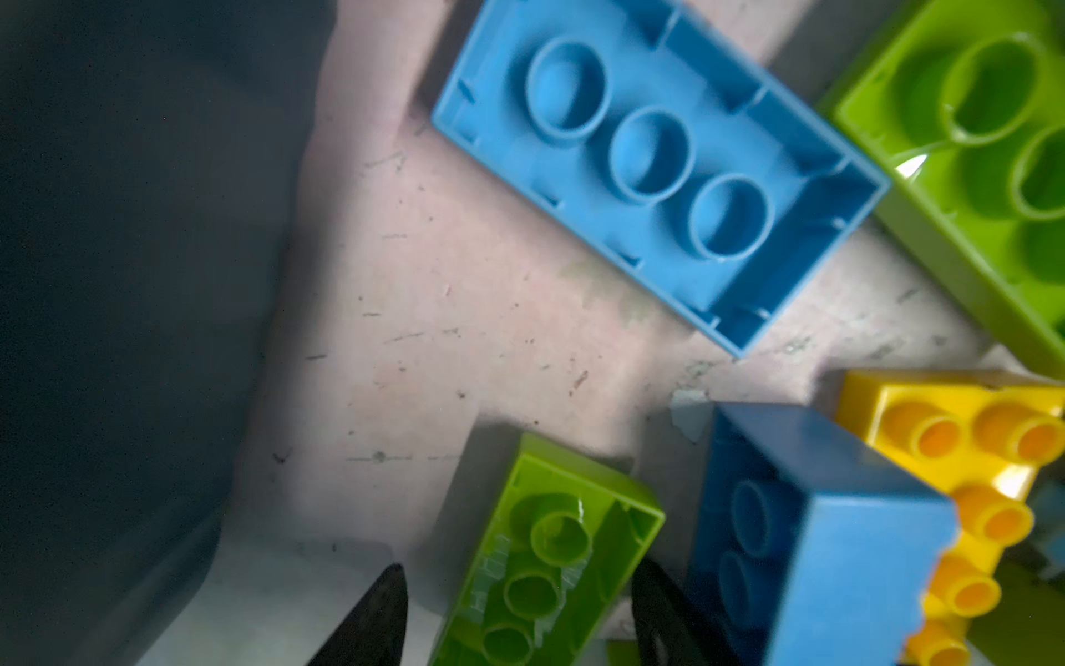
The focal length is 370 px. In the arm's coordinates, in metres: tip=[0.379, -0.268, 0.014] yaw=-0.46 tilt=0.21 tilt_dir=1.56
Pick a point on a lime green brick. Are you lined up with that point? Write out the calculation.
Lime green brick: at (548, 548)
Where the gripper would land: (515, 578)
Gap right in the picture ≈ 0.008 m
Gap up in the picture ≈ 0.014 m
Picture right, in the arm's axes = (cos(yaw), sin(yaw)) = (cos(-0.46), sin(-0.46)) = (0.896, -0.444)
Picture up, in the arm's axes = (-sin(yaw), cos(yaw)) = (0.444, 0.896)
Move = gap right * picture right + gap up * picture up = 0.008 * (0.896, -0.444) + 0.014 * (0.444, 0.896) = (0.013, 0.009) m
New position = tip + move = (0.379, -0.268) + (0.013, 0.009) = (0.392, -0.259) m
Distance to move = sqrt(0.013^2 + 0.009^2) = 0.016 m
Lined up (within 0.02 m)? 0.016 < 0.02, so yes
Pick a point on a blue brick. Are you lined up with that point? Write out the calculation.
Blue brick: at (807, 536)
Where the gripper would land: (515, 578)
Gap right in the picture ≈ 0.045 m
Gap up in the picture ≈ 0.037 m
Picture right, in the arm's axes = (cos(yaw), sin(yaw)) = (cos(-0.46), sin(-0.46)) = (0.896, -0.444)
Picture up, in the arm's axes = (-sin(yaw), cos(yaw)) = (0.444, 0.896)
Move = gap right * picture right + gap up * picture up = 0.045 * (0.896, -0.444) + 0.037 * (0.444, 0.896) = (0.057, 0.013) m
New position = tip + move = (0.379, -0.268) + (0.057, 0.013) = (0.436, -0.255) m
Distance to move = sqrt(0.057^2 + 0.013^2) = 0.058 m
Lined up (within 0.02 m)? 0.058 >= 0.02, so no
